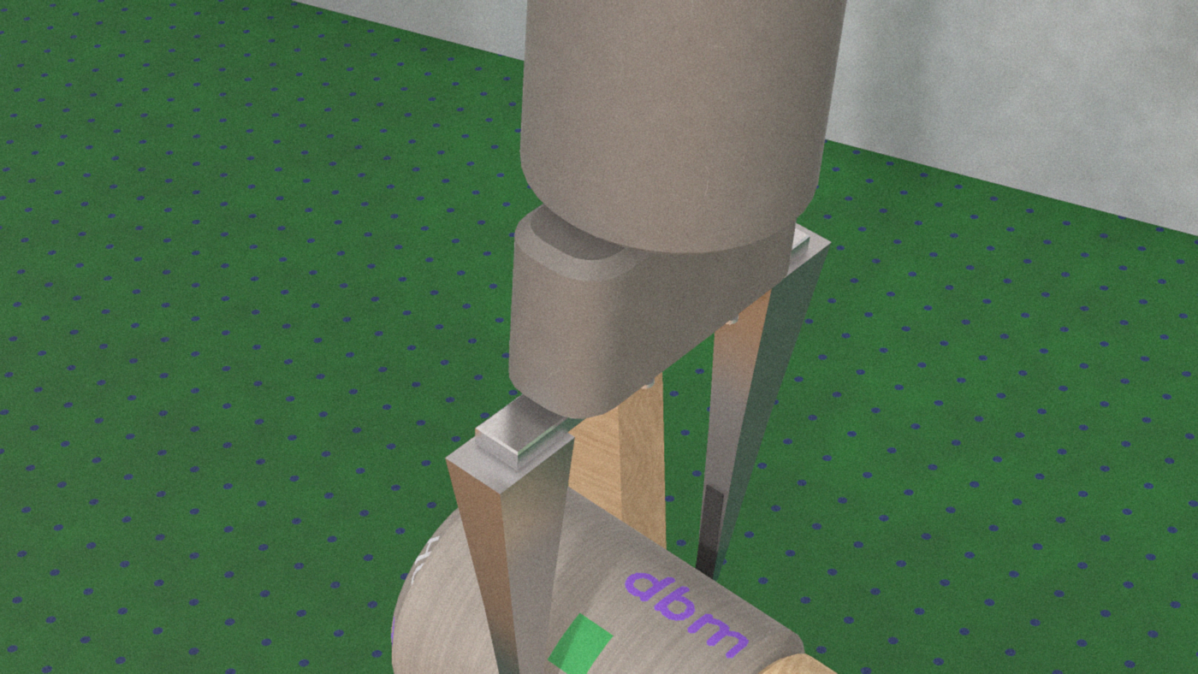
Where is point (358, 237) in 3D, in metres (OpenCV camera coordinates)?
(-0.295, -0.122, 2.724)

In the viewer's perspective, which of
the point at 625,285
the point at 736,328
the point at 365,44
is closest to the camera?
the point at 625,285

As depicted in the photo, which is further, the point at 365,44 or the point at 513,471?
the point at 365,44

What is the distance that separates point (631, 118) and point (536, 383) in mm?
79

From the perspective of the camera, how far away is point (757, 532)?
2258mm

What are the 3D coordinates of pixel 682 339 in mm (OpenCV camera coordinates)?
(20, 1, 542)

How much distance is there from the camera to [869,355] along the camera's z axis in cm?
249.4

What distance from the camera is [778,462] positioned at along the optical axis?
234.7 centimetres

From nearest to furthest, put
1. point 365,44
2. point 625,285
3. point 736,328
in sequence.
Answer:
point 625,285 → point 736,328 → point 365,44

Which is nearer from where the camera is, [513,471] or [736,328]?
[513,471]

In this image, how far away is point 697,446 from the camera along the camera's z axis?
237.3cm

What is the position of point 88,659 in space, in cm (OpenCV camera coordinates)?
(-49.3, 31.1, 214.2)

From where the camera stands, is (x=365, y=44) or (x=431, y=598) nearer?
(x=431, y=598)

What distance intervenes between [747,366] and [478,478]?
0.362 ft

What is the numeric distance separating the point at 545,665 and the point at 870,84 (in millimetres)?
2242

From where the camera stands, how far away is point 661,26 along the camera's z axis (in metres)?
0.46

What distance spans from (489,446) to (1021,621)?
1.69 meters

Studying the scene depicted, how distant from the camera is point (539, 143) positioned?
1.650 ft

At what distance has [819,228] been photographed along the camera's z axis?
2705 mm

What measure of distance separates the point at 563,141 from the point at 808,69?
57 millimetres

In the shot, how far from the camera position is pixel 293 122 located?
2.95 meters

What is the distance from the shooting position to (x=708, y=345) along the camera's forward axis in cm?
251.8

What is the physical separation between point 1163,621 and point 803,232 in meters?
1.64
